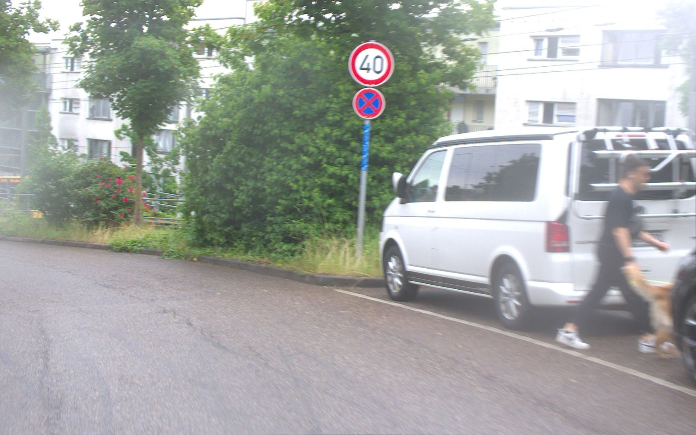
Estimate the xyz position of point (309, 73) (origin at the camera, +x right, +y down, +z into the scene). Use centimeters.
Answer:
(-54, -204, 1822)

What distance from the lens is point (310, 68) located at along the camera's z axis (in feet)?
56.3

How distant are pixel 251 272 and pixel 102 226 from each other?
8.24 metres

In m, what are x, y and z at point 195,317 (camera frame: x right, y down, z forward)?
(-1.68, 1.16, 13.95)

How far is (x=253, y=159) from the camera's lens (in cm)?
2023

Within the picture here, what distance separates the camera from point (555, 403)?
860cm

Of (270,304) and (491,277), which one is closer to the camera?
(491,277)

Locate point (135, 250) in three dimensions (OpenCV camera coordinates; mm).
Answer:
(-4064, 712, 24026)

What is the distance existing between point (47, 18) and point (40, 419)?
25016mm

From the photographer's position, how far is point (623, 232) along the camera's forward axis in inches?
408

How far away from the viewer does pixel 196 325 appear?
43.6 ft

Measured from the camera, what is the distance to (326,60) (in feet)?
57.3

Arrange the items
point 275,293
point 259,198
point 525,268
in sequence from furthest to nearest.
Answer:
point 259,198 > point 275,293 > point 525,268

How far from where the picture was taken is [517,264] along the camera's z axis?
12383 millimetres

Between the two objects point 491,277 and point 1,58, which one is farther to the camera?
point 1,58

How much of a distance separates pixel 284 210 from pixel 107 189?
8295 mm

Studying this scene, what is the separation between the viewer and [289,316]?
1395 centimetres

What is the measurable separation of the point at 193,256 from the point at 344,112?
5.45 m

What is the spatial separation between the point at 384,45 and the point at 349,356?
674 centimetres

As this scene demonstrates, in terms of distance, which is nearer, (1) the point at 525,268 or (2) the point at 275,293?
(1) the point at 525,268

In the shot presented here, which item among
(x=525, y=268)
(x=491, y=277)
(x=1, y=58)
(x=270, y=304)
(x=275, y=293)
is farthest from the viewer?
(x=1, y=58)

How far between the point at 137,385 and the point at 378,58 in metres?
8.33

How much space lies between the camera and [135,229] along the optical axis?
26.1 metres
